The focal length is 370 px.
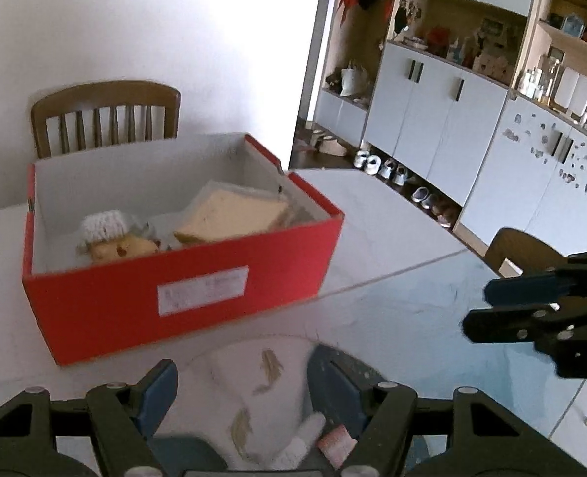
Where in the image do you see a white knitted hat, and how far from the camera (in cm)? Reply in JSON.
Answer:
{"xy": [104, 223], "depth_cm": 32.7}

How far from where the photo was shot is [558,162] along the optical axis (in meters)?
1.53

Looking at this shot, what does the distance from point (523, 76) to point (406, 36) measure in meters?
0.99

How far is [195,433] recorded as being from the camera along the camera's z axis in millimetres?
251

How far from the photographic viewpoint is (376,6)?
2.50 metres

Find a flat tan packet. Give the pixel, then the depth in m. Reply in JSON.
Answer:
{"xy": [237, 216], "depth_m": 0.369}

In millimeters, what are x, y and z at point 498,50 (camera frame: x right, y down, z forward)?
(1320, -1207, 1846)

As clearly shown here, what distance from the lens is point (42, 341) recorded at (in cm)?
27.8

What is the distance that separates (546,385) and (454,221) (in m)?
2.00

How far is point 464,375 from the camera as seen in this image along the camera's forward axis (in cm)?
35.2

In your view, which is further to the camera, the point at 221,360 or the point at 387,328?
the point at 387,328

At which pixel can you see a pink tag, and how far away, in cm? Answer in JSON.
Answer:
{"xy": [338, 443], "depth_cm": 24.7}

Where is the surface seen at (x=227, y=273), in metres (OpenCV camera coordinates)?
(-0.055, 0.029, 0.303)

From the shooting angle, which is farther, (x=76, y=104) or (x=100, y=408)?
(x=76, y=104)

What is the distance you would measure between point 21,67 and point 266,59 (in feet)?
2.63

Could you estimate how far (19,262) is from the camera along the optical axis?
351mm

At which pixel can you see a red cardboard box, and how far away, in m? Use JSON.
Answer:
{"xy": [182, 295], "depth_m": 0.291}

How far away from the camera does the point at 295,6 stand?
1105 millimetres

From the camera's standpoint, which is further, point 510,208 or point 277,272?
point 510,208

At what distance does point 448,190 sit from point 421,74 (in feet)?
2.53

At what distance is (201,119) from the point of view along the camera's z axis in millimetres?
1200
